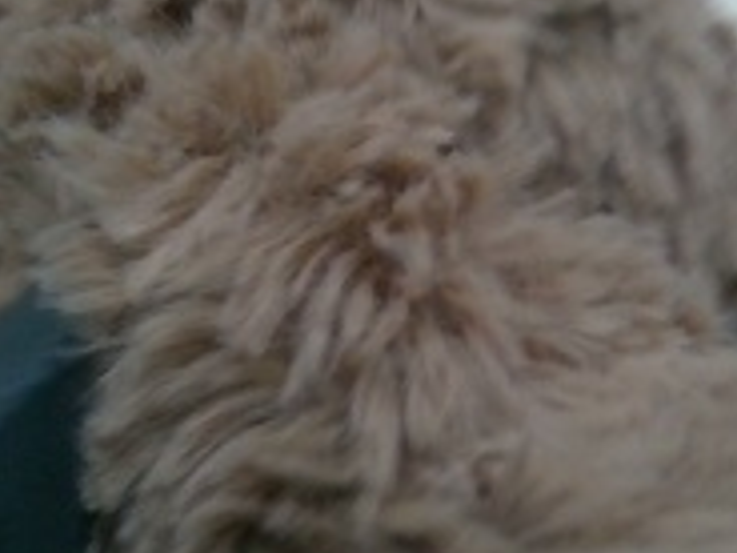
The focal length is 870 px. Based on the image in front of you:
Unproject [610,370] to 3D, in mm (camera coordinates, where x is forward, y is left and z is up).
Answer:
(77, -22, -8)

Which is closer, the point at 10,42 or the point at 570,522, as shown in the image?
the point at 570,522

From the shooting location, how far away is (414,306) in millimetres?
77

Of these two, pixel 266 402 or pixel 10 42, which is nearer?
pixel 266 402

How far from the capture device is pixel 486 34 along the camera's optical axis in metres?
0.088

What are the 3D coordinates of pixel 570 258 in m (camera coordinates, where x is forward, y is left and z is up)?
(0.081, -0.019, 0.002)

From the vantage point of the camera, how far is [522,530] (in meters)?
0.070

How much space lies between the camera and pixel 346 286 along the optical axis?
78 millimetres

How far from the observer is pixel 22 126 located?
93 mm

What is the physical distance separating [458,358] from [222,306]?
0.070ft

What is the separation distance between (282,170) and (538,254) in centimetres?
2.5

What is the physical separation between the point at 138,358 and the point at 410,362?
0.024 meters

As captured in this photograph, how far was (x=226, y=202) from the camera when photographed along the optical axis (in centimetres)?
8.2

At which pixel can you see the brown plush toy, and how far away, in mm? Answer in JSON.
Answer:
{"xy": [386, 238], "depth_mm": 79}

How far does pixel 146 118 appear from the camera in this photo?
87 mm

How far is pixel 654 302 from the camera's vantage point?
3.19 inches

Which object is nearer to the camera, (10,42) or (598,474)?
(598,474)

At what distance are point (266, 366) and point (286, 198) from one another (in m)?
0.016
